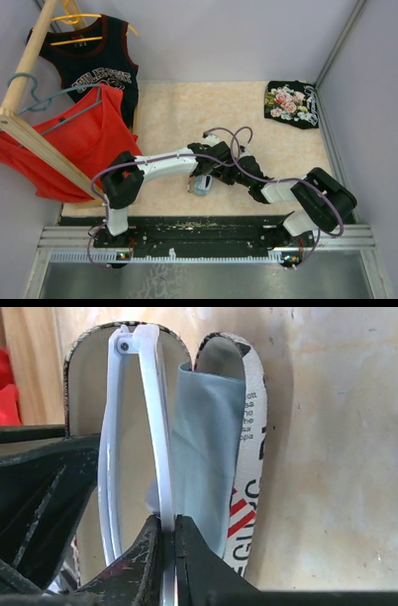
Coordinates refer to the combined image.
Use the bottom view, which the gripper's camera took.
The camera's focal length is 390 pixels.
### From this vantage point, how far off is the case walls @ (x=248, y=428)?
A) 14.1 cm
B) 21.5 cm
A

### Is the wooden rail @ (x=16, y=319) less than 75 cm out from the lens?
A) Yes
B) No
A

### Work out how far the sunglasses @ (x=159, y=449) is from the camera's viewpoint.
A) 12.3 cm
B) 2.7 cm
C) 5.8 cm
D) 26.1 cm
A

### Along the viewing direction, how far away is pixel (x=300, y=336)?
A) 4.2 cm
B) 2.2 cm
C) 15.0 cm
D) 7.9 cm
C

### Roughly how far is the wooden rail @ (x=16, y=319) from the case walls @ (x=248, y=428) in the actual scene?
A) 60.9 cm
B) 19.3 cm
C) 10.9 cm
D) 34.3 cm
D

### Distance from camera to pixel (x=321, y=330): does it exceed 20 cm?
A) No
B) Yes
A

